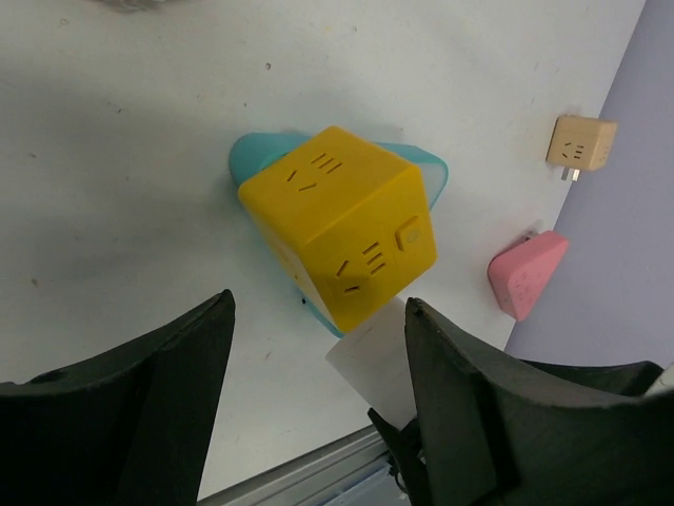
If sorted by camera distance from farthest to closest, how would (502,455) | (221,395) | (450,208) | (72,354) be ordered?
(450,208) → (221,395) → (72,354) → (502,455)

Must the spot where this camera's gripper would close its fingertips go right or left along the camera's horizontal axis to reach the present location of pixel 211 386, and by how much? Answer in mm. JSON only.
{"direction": "left", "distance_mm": 31}

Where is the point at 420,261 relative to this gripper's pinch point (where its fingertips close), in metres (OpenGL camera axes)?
(0.045, 0.015, -0.039)

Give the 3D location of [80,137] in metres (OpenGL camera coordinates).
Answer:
(-0.099, 0.046, -0.158)

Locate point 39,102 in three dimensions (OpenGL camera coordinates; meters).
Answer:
(-0.106, 0.054, -0.145)

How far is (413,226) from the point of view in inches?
6.70

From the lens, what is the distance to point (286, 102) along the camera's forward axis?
219 millimetres

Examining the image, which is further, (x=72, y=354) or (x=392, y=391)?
(x=392, y=391)

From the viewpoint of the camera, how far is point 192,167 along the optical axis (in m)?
0.195

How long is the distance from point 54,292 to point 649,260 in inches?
30.38

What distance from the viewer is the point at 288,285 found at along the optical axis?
269 mm

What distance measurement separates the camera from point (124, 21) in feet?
0.508

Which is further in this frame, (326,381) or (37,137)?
(326,381)

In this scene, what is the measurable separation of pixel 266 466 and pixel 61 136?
0.276 meters

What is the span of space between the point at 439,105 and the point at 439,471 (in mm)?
283

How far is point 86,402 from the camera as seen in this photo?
63 millimetres

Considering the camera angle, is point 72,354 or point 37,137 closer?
point 37,137

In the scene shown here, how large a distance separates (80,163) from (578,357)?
30.76 inches

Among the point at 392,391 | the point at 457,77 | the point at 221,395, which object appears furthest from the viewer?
the point at 457,77

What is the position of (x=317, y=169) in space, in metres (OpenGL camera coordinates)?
(-0.008, 0.037, -0.174)

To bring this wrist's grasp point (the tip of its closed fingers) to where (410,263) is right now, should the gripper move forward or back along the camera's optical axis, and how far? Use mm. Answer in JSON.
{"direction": "forward", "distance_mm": 35}

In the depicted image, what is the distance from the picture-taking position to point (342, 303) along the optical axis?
0.564 ft

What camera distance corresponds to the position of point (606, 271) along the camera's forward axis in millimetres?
680

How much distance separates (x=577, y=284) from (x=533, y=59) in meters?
0.450

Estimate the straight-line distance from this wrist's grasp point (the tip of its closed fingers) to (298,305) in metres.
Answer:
0.136

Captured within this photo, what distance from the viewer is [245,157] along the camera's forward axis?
198mm

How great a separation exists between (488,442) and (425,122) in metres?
0.283
